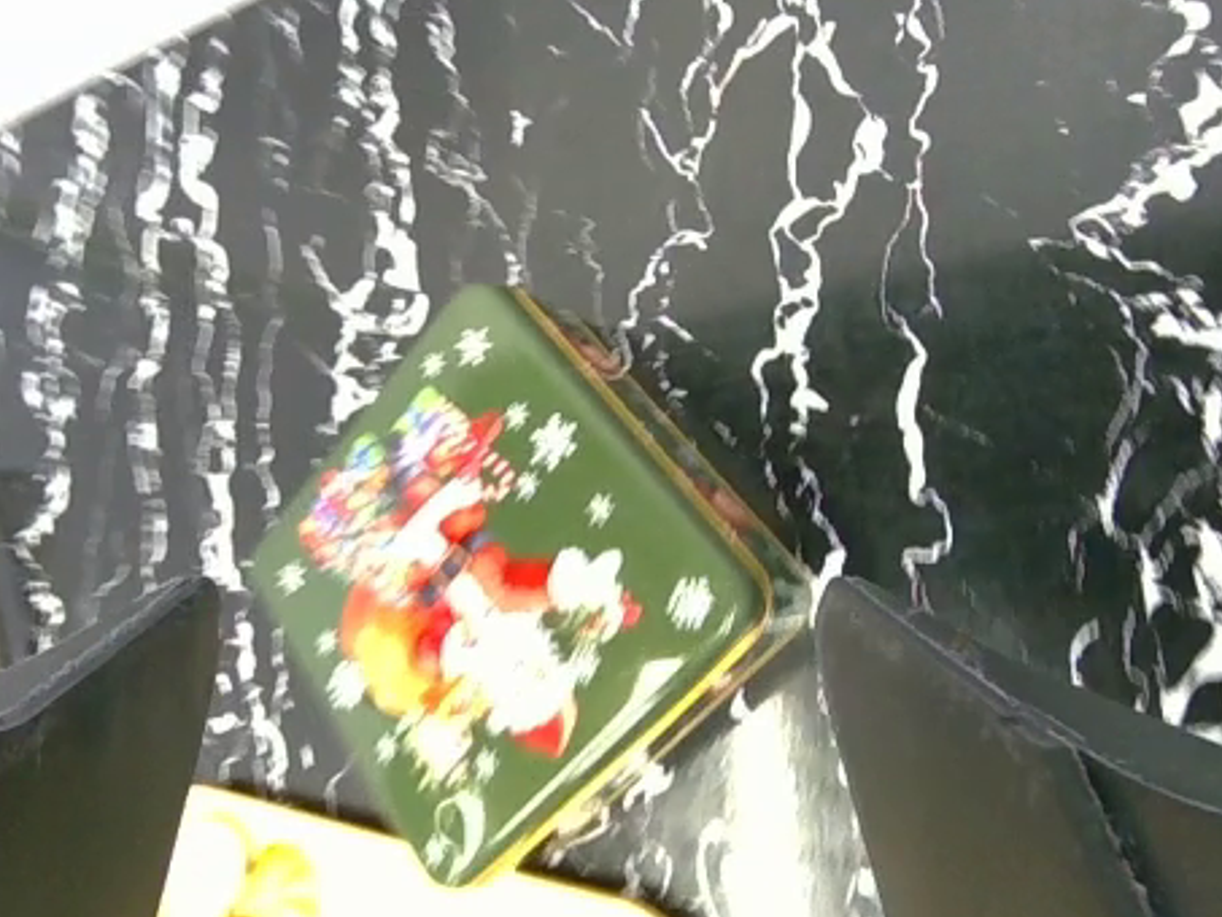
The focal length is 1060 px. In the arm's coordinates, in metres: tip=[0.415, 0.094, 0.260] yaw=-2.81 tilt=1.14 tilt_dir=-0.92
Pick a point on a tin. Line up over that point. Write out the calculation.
Tin: at (519, 583)
Where the gripper would land: (940, 625)
Error right in the image: about -0.125 m
Error up in the image: about 0.017 m
Image right, in the arm's axes = (cos(yaw), sin(yaw)) = (cos(-2.81), sin(-2.81)) = (-0.946, -0.326)
Image up, in the arm's axes = (-sin(yaw), cos(yaw)) = (0.326, -0.946)
Move = error right * image right + error up * image up = -0.125 * (-0.946, -0.326) + 0.017 * (0.326, -0.946) = (0.124, 0.025) m
New position = tip + move = (0.415, 0.094) + (0.124, 0.025) = (0.539, 0.119) m
Distance to move = sqrt(0.124^2 + 0.025^2) = 0.126 m
Lined up before the move (within 0.02 m)? 0.126 >= 0.02, so no
